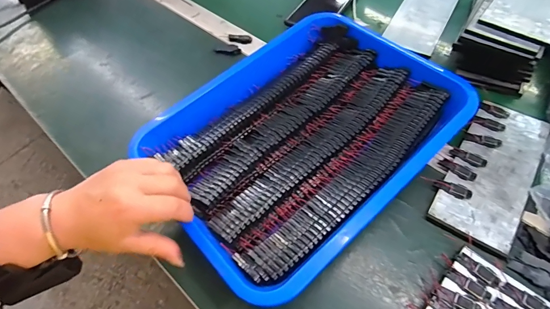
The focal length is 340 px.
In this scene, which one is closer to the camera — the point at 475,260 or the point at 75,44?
the point at 475,260

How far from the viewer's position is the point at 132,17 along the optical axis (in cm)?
62.1

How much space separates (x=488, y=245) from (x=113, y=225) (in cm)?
36.0

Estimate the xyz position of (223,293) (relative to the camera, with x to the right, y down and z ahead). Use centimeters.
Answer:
(-5.3, 14.3, 34.1)

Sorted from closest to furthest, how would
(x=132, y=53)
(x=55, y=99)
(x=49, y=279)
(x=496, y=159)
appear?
1. (x=49, y=279)
2. (x=496, y=159)
3. (x=55, y=99)
4. (x=132, y=53)

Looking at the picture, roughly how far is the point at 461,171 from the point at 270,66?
28.1cm

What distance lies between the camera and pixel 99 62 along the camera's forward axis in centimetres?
54.9

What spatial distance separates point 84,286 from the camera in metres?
1.12

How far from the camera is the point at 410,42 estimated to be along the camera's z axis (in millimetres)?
527

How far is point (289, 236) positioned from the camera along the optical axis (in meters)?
0.34

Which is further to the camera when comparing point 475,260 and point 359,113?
point 359,113

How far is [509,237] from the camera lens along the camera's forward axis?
0.35 metres

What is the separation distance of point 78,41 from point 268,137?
0.43 meters

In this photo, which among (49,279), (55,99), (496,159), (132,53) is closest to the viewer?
(49,279)

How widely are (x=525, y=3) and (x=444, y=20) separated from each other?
0.14 m

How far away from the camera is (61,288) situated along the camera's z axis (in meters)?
1.15

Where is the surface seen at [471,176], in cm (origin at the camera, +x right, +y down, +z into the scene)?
(22.1, 2.4, 38.8)

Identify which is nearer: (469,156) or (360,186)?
(360,186)

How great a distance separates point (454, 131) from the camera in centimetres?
38.4

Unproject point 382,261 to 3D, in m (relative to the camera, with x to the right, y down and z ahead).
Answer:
(0.110, 0.110, 0.350)

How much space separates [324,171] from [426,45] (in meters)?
0.28

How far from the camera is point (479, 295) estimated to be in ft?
1.03

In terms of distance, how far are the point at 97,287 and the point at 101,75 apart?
88.8 centimetres
